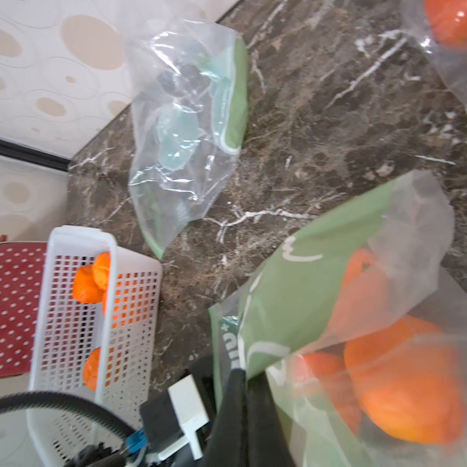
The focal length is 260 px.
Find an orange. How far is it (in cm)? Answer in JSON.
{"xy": [86, 292], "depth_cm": 47.1}
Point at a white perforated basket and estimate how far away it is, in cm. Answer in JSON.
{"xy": [73, 328], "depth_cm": 51.8}
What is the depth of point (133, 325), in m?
0.388
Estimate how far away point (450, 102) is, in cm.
22.9
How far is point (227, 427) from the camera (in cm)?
6.7
